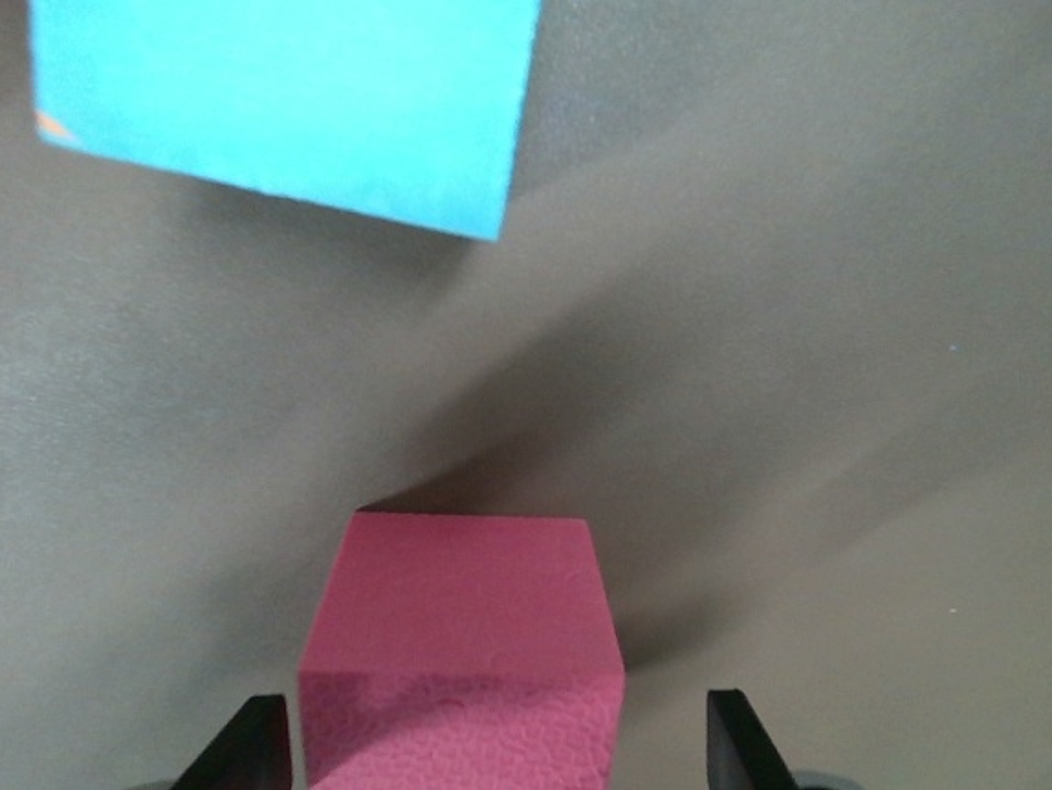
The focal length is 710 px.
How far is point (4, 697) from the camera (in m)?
0.19
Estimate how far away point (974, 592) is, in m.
0.20
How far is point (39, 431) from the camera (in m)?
0.17
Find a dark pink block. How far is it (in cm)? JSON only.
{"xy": [462, 669], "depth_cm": 12.9}
